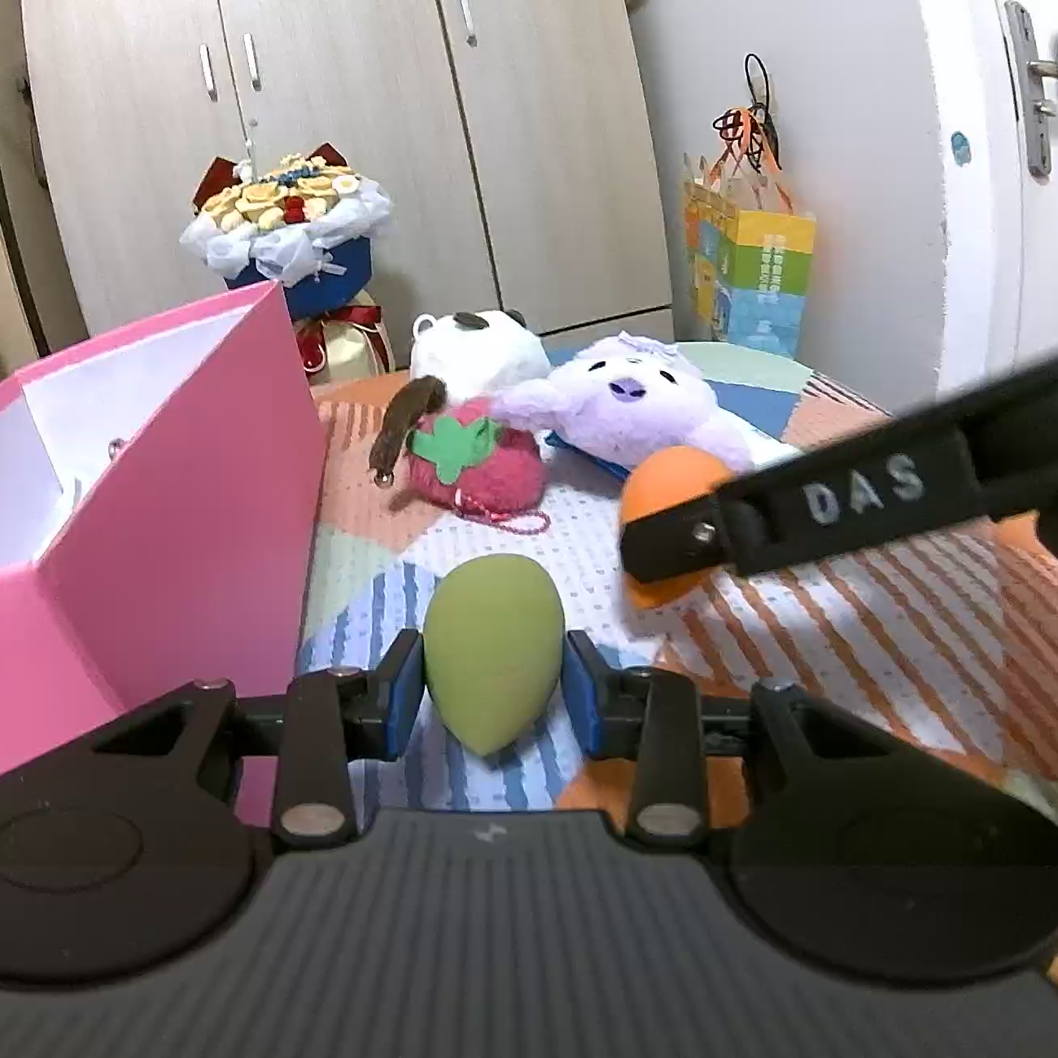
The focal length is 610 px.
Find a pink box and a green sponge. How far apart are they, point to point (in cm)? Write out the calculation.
Pink box: at (21, 585), depth ~ 7.6 cm
Green sponge: at (496, 622), depth ~ 14.4 cm
Offset in the image plane ~ 7.9 cm
Depth offset = 14.4 - 7.6 = 6.8 cm
Straight-line distance = sqrt(offset in the image plane**2 + depth offset**2) = sqrt(7.9**2 + 6.8**2) = 10.4 cm
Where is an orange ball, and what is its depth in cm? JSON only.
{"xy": [672, 475], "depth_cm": 17.1}
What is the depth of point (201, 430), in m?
0.163
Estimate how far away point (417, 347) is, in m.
0.318
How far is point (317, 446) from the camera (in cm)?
33.0
